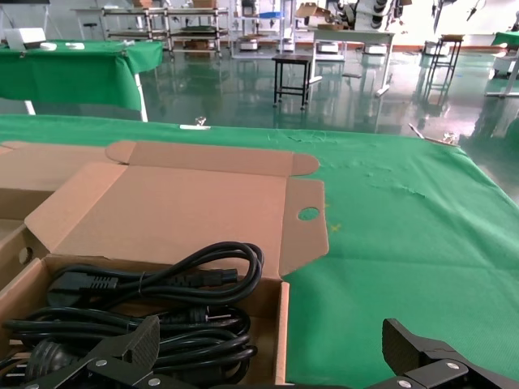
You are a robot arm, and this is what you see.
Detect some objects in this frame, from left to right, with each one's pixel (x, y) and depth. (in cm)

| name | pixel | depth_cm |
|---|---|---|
| white box | [18, 39] | 192.3 |
| open cardboard box | [30, 173] | 47.0 |
| black power cable | [90, 286] | 27.5 |
| green covered table | [102, 72] | 180.5 |
| metal shelf rack | [147, 29] | 536.5 |
| open cardboard box | [164, 203] | 37.8 |
| metal shelf rack | [213, 15] | 479.6 |
| black power cable | [218, 351] | 23.0 |
| black stool | [280, 60] | 259.7 |
| metal shelf rack | [285, 17] | 465.6 |
| white table | [366, 37] | 292.6 |
| green covered table | [420, 237] | 40.9 |
| black stool | [457, 40] | 364.5 |

